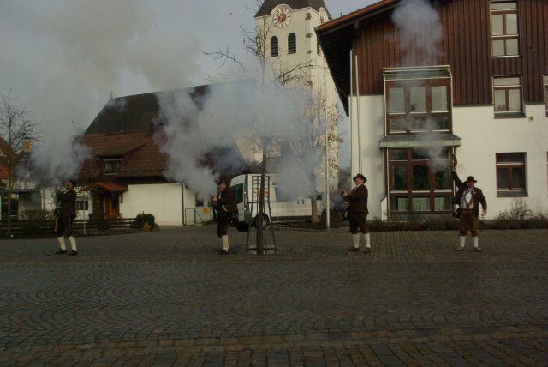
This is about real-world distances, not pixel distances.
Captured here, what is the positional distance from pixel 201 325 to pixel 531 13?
78.0 feet

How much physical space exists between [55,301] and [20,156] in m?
18.4

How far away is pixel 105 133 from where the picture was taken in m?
55.6

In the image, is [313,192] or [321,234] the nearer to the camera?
[321,234]

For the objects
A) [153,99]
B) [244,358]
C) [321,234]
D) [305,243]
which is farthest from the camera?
[153,99]

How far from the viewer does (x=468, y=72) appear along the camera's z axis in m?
24.5

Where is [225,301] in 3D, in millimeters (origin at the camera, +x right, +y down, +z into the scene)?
(-700, 1704, 7770)

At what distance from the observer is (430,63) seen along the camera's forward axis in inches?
960

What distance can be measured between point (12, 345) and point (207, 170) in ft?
81.4

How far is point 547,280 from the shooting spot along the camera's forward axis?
9125mm

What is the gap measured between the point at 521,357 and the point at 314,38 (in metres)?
51.3

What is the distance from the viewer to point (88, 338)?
592 cm

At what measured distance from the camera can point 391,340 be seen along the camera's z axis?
5.70 meters

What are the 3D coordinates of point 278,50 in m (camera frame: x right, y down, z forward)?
(0.16, -4.58, 18.47)

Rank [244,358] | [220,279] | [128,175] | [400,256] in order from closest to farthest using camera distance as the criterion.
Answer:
1. [244,358]
2. [220,279]
3. [400,256]
4. [128,175]

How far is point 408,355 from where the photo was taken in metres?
5.21

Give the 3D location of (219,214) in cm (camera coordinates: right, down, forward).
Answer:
(-137, 79, 1353)

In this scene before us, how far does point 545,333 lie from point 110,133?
52999mm

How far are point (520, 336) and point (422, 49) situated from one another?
20757mm

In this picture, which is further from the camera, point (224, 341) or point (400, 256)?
point (400, 256)

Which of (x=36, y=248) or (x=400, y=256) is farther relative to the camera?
(x=36, y=248)

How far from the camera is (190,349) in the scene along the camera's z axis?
5500 mm

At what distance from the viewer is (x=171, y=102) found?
28234 mm
